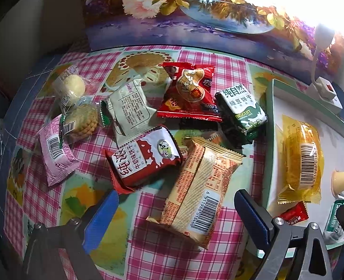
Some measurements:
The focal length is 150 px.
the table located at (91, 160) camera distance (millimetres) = 170
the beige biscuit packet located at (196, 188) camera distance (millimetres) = 118
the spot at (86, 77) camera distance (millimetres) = 239
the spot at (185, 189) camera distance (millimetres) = 120
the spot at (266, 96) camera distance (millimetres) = 180
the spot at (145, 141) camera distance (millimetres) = 146
